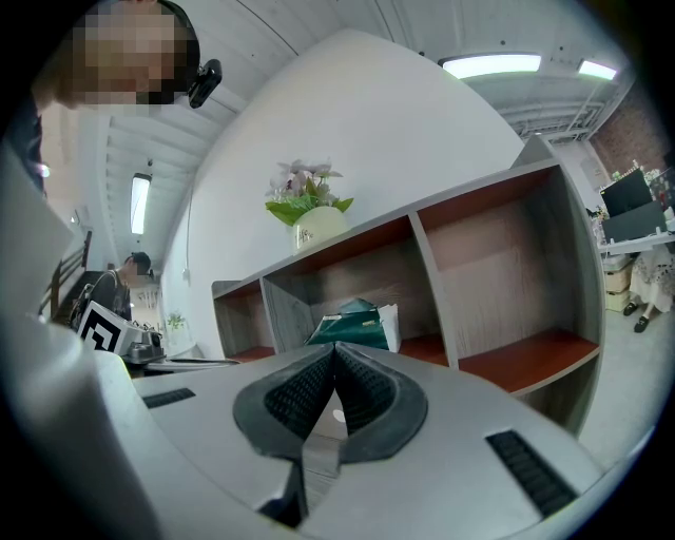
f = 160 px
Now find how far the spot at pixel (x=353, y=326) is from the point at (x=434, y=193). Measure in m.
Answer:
0.301 metres
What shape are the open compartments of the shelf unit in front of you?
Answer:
Roughly rectangular
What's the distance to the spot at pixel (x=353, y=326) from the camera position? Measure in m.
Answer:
0.246 metres
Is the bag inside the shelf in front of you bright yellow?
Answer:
No, the bag inside the shelf is dark green.
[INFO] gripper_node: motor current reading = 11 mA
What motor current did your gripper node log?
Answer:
The gripper node logged a motor current of 11 mA.
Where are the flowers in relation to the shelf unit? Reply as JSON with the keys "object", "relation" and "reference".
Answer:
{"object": "flowers", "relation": "on", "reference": "shelf unit"}
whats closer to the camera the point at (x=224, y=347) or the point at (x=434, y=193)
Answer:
The point at (x=434, y=193)
